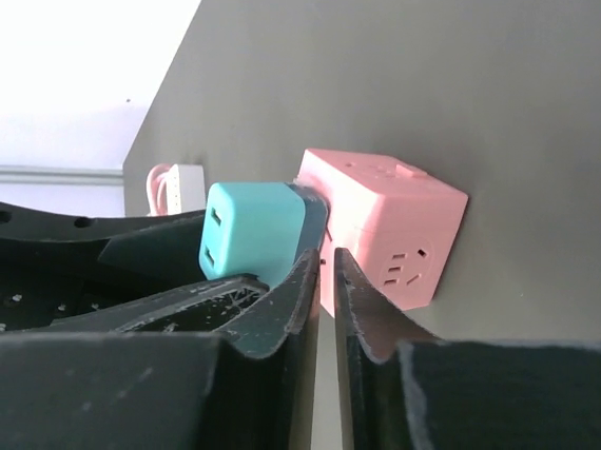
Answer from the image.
Suppose wrapping paper unrolled sideways across the frame reached the pink socket cube at (x=394, y=215) first and the teal plug second. Which edge, right or left, did it start at?
Answer: Right
When the wrist drifts left in the image from above the teal plug, is it going toward or away from the pink socket cube at (x=394, y=215)?
Answer: Away from
